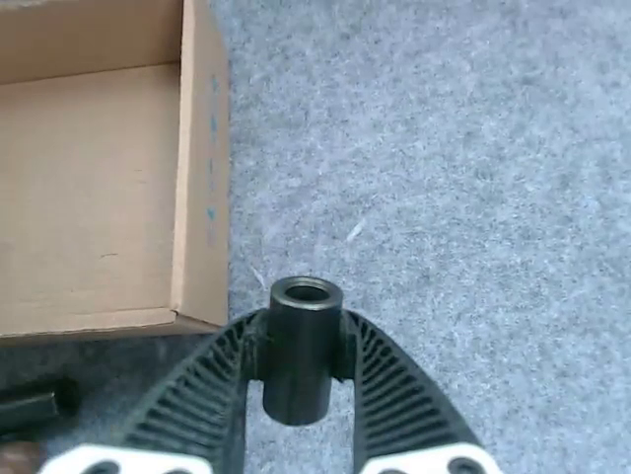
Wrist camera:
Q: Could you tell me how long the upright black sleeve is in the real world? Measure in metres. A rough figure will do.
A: 0.04
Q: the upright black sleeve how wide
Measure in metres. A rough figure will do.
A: 0.02
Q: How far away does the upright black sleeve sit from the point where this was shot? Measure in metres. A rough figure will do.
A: 0.11
